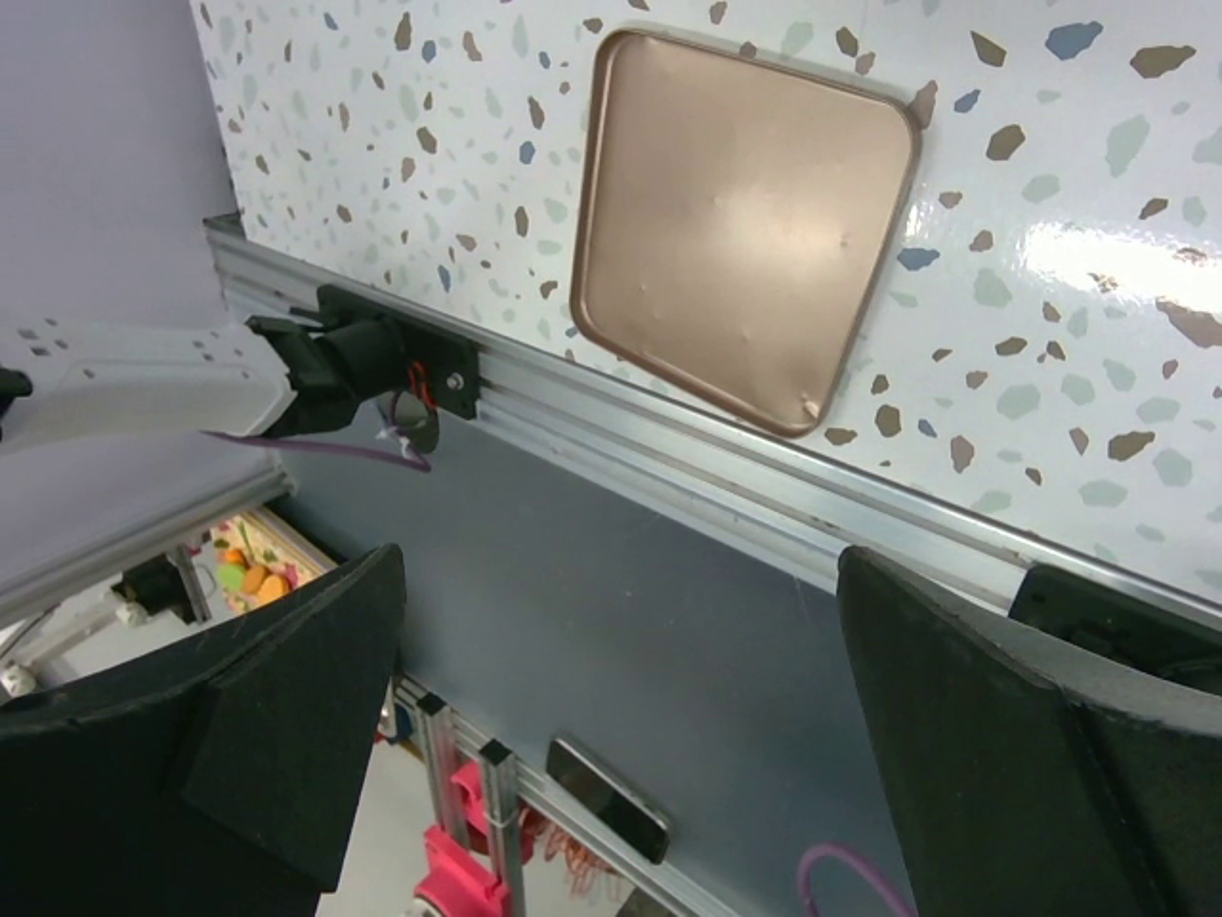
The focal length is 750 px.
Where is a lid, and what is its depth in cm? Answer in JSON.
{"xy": [764, 211], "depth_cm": 39.8}
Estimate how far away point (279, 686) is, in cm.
9.6
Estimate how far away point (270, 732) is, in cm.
9.4
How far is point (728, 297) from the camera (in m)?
0.433
